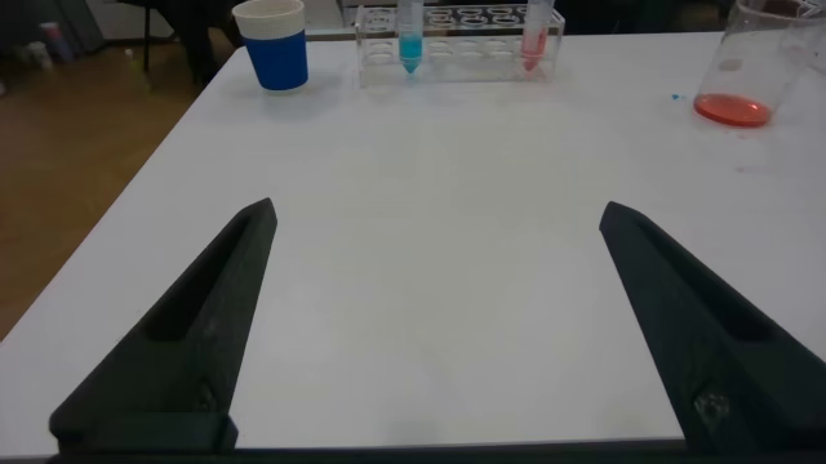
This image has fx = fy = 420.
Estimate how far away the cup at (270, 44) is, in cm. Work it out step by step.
True span ≈ 6.4 cm
Opposite edges: (246, 46), (305, 42)
Span in the image = √((305 − 246)² + (46 − 42)²) = 59 px
Distance from the camera = focal length × true span / span in the image = 420 × 6.4 / 59 = 45.6 cm
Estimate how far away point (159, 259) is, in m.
0.308
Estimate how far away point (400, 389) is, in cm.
23.3
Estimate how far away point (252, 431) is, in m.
0.218
